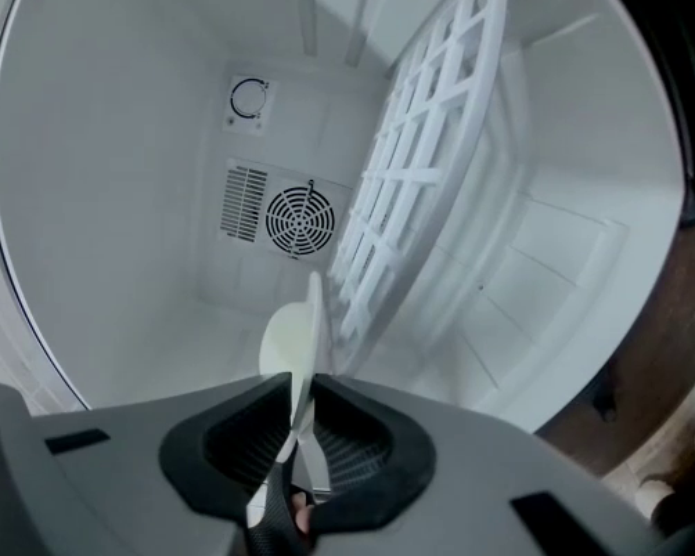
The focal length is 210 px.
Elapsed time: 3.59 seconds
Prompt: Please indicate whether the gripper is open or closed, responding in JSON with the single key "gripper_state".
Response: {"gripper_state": "closed"}

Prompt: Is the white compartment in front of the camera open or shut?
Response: The white compartment is open.

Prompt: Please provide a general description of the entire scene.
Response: The view looks into a white compartment whose back wall has a round vent, a slatted grille and a circular dial-like fitting. A white lattice rack stands at an angle inside, and a pale, curved object is visible between the dark-edged jaws in the foreground. A brown floor surface can be seen outside the compartment on the right.

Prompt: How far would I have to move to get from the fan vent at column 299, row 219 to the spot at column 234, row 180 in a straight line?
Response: About 3.5 in.

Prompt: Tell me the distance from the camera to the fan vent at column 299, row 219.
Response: About 9.0 in.

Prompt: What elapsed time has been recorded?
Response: The recorded elapsed time is 3.59 seconds.

